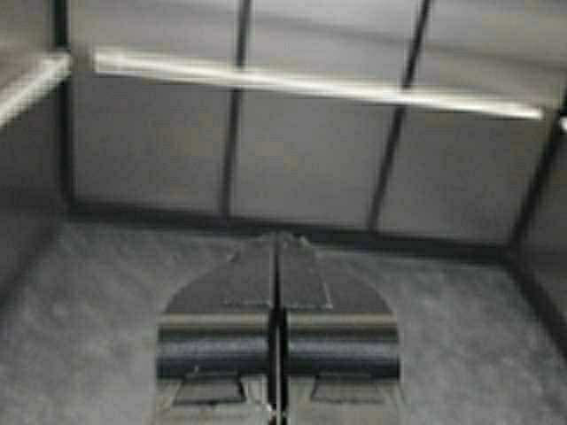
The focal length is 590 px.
Prompt: Tell me the distance between the camera and the point at 219,98. (Unit: metres) A rough figure will do.
Response: 1.7 metres

Prompt: From this vantage point, how far off is the point at 81,21, in metres? A rough figure will do.
Response: 1.6 metres

Prompt: How much distance separates the camera from the point at 322,198, in metres? A rough figure will do.
Response: 1.8 metres

Prompt: closest to cam between the point at 25,318 and the point at 63,151?
Response: the point at 25,318

Prompt: distance from camera to the point at 537,155, in metres? A rough figure will do.
Response: 1.8 metres

Prompt: Kindly provide the distance between the point at 83,285 and the point at 219,98. (Unit: metres) A rough figure will do.
Response: 0.6 metres

Prompt: Work out how far the point at 83,285 is from the camera's viewpoint. (Unit: metres) A rough figure will do.
Response: 1.6 metres

Prompt: From the point at 322,198, how far is the point at 81,21, in metres? A rough figure will do.
Response: 0.8 metres

